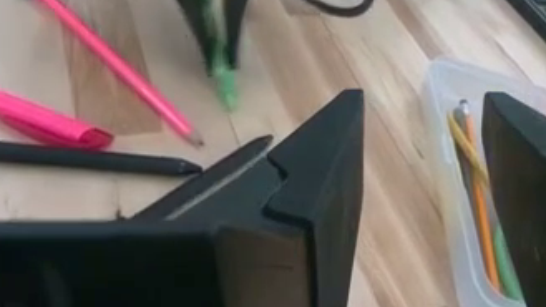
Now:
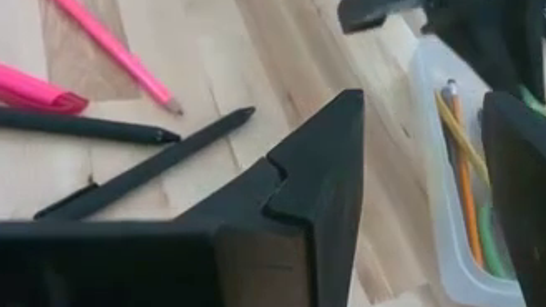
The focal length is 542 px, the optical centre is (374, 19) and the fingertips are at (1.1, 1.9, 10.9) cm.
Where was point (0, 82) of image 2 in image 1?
[31, 120]
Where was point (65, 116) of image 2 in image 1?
[92, 152]
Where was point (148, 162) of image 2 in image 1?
[172, 194]
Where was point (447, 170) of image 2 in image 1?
[461, 192]
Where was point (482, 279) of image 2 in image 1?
[498, 302]
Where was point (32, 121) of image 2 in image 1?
[62, 158]
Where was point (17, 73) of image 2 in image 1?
[46, 111]
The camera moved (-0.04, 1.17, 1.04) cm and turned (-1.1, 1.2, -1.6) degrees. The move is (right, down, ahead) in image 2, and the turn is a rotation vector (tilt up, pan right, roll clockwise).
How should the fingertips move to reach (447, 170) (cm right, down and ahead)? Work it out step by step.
In image 1: (461, 192)
Lens distortion: small, but there's too little parallax to triangulate reliably
Estimated depth ≈ 33.9 cm
Right of the camera = (x − centre x) × depth / focal length = (447 − 374) × 33.9 / 542 = 4.6 cm
Down from the camera = (y − centre y) × depth / focal length = (170 − 19) × 33.9 / 542 = 9.4 cm
From the fingertips = (right, down, depth) − fingertips = (4.6, 9.4, 33.9) − (1.1, 1.9, 10.9) = (3.5, 7.5, 23.0) cm
Between the fingers? no
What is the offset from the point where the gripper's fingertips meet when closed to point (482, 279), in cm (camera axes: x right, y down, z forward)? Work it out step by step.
In image 1: (498, 302)
Lens distortion: small
With the camera's turn undone = (498, 302) rotated by (1.1, -1.2, 1.6) degrees = (477, 291)
Parallax in y = 291 − 279 = 12 px
Pixels from centre = 291 − 19 = 272 px
Depth = (focal length × move down − pixels from centre × move ahead) / parallax = (542 × 1.17 − 272 × 1.04) / 12 = (634.14 − 282.88) / 12 = 351.26 / 12 = 29.3 cm
Right of the camera = (x − centre x) × depth / focal length = (482 − 374) × 29.3 / 542 = 5.8 cm
Down from the camera = (y − centre y) × depth / focal length = (279 − 19) × 29.3 / 542 = 14.1 cm
From the fingertips = (right, down, depth) − fingertips = (5.8, 14.1, 29.3) − (1.1, 1.9, 10.9) = (4.7, 12.2, 18.4) cm
Between the fingers? no
